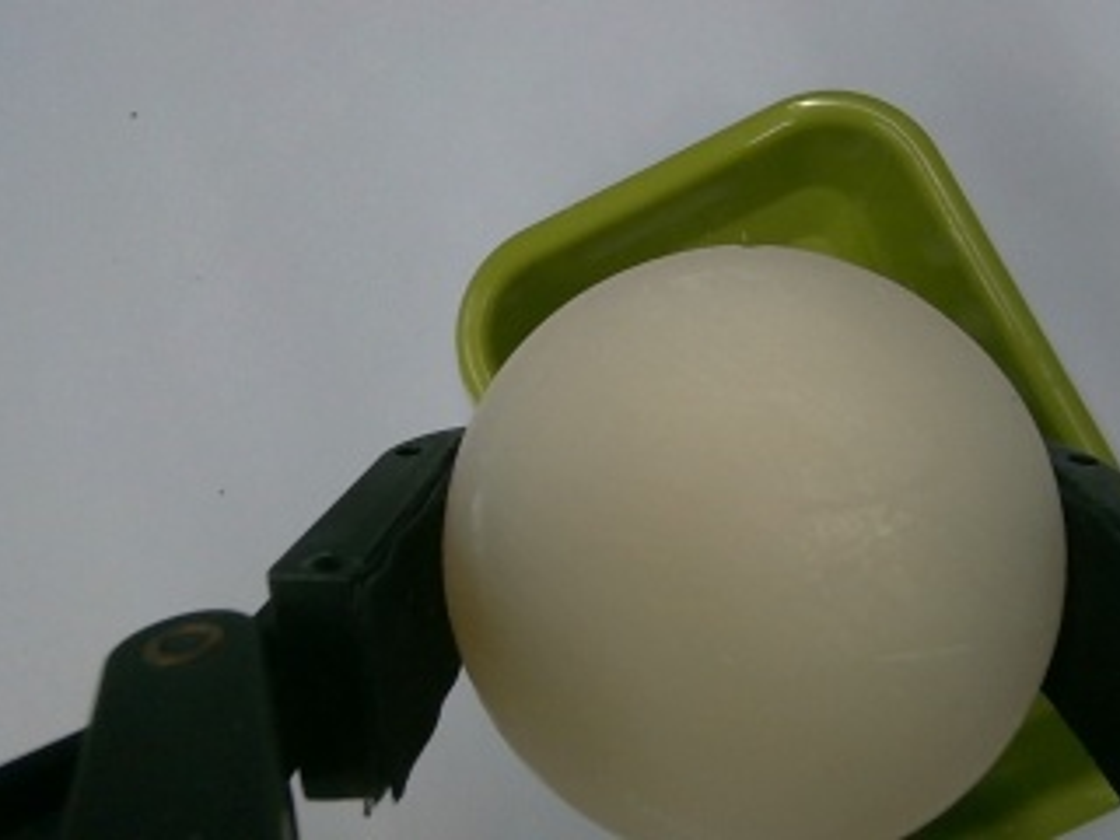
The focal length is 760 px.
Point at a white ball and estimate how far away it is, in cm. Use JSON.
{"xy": [757, 540], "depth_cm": 6.9}
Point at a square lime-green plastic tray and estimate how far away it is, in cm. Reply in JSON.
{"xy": [820, 176], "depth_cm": 14.4}
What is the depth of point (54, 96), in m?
0.190
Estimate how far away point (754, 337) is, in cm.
7.2
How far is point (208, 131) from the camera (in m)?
0.184
